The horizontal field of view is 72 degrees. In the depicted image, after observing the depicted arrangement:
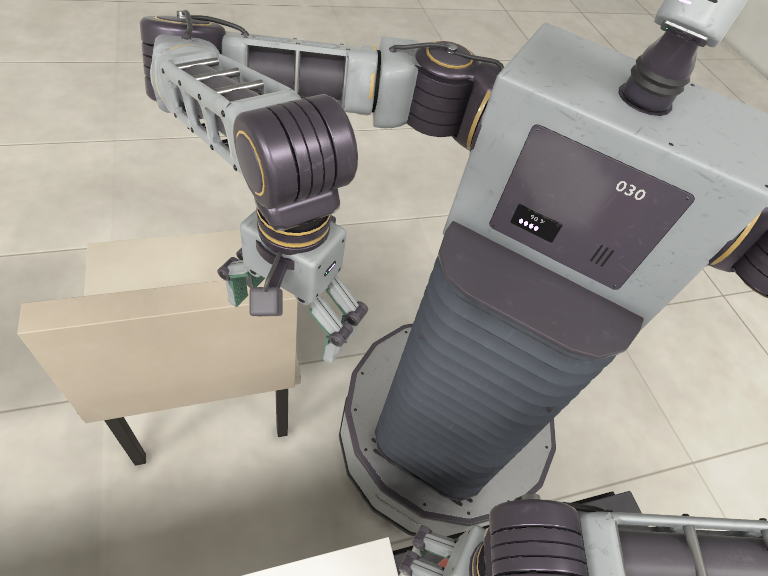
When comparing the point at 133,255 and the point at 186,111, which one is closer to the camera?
the point at 186,111

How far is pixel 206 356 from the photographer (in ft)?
3.34

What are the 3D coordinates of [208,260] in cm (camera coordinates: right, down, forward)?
(-46.9, -7.3, 140.6)

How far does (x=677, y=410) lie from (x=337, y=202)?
1.86 metres

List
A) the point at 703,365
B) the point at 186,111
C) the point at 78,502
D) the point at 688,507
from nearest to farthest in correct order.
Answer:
the point at 186,111 < the point at 78,502 < the point at 688,507 < the point at 703,365

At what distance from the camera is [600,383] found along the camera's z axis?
1.89m

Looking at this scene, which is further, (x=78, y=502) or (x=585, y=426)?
(x=585, y=426)

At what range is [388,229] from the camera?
2182mm

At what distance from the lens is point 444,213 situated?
2.29 m

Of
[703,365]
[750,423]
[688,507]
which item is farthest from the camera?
[703,365]

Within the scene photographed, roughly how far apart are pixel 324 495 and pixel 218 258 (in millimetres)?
737

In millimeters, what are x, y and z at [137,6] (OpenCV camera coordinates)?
(-1360, -1553, 2905)

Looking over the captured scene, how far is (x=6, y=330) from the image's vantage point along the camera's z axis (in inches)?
65.67

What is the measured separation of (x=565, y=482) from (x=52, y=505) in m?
1.47

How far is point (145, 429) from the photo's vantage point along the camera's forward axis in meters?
1.55

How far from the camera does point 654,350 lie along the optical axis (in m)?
2.01

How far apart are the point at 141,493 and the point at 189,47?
4.243 ft

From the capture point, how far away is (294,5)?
3.17 metres

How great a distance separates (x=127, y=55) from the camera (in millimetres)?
2624

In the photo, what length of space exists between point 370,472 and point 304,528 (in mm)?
307

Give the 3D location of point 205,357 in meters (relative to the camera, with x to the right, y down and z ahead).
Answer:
(-0.346, 0.135, 1.020)

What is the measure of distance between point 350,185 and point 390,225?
27.8 centimetres

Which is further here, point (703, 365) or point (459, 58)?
point (703, 365)
